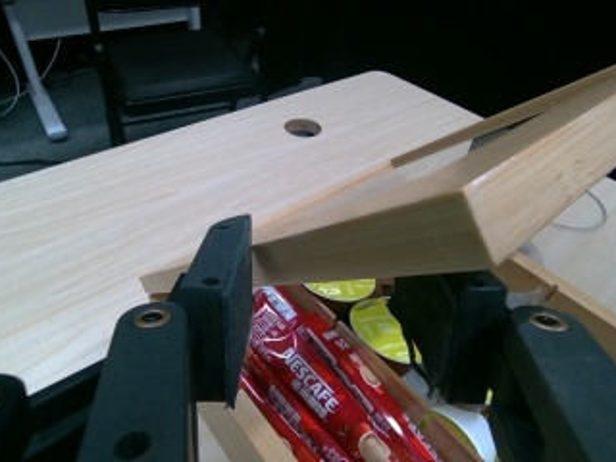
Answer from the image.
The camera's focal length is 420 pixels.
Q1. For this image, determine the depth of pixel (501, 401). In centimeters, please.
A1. approximately 7.6 centimeters

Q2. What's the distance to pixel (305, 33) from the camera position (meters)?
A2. approximately 1.827 meters

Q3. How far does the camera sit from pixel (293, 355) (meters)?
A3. approximately 0.221 meters

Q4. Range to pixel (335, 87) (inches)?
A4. approximately 26.2 inches

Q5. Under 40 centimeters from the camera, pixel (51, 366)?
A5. yes

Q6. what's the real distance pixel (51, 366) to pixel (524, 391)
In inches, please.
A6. approximately 12.3 inches

